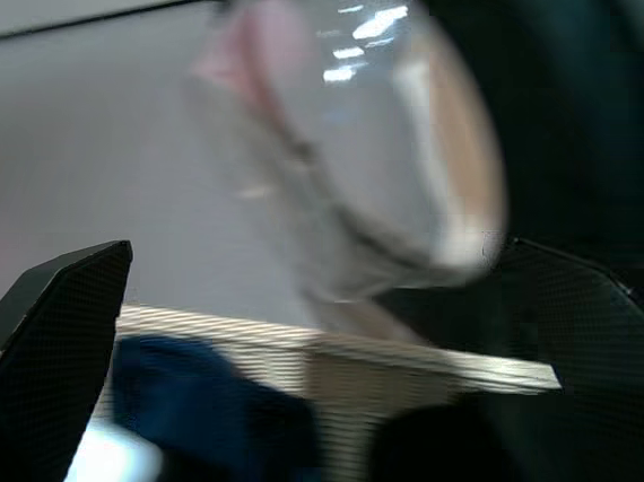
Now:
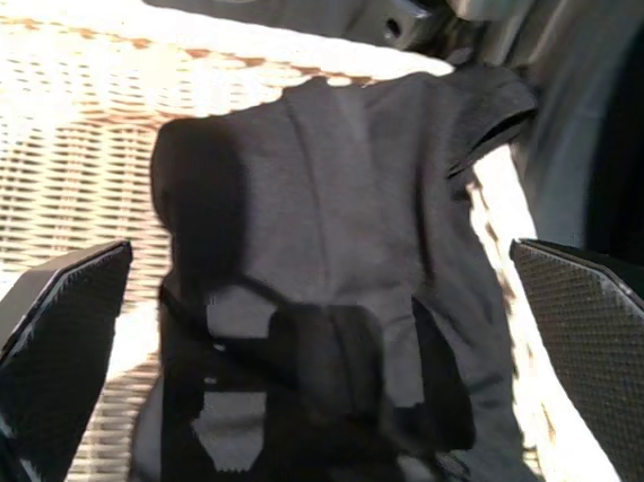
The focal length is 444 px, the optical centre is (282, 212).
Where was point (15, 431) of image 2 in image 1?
on the gripper
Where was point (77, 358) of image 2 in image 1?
on the gripper
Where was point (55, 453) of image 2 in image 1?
on the gripper
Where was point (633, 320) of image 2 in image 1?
on the gripper
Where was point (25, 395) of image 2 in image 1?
on the gripper
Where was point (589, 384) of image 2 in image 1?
on the gripper
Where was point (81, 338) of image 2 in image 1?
on the gripper
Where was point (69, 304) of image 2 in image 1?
on the gripper
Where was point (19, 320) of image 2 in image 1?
on the gripper
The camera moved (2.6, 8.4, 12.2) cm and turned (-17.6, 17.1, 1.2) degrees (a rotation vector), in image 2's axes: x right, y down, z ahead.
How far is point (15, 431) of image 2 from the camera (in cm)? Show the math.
Match in image 1: it moves with the camera, so can't triangulate
Depth ≈ 6.2 cm
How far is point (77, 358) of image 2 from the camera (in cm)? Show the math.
Match in image 1: it moves with the camera, so can't triangulate
Depth ≈ 7.9 cm
